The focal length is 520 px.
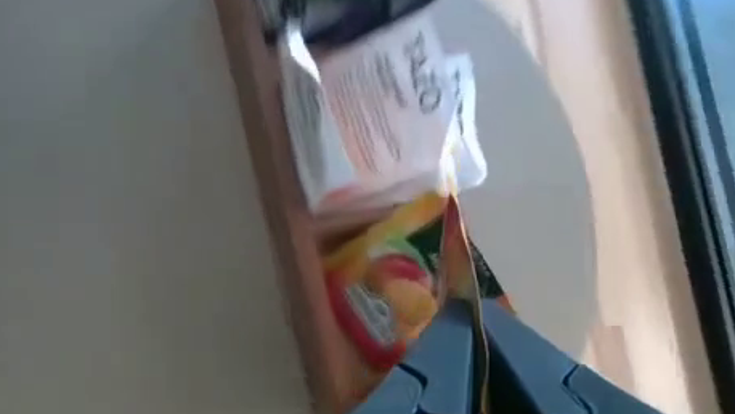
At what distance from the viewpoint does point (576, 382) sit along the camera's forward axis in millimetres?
65

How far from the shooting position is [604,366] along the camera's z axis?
0.30 m

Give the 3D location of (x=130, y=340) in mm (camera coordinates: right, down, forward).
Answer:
(-99, 57, 230)

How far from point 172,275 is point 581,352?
22.8cm

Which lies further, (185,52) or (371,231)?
(185,52)

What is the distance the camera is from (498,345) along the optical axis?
0.08 m

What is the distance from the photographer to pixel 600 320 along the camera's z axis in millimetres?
307

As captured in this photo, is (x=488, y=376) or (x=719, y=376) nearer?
(x=488, y=376)

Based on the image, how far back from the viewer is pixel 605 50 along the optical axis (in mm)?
374

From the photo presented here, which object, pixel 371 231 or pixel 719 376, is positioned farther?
pixel 719 376

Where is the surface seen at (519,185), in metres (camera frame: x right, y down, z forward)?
(0.094, -0.013, 0.315)

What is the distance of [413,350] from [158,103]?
224mm

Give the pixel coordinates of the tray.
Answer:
[265,182]

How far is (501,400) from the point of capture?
0.07 metres

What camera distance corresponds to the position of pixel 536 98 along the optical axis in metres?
0.34

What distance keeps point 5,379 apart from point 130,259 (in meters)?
0.06

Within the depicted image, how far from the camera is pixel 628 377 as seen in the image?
30.2 cm

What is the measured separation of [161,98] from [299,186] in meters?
0.09
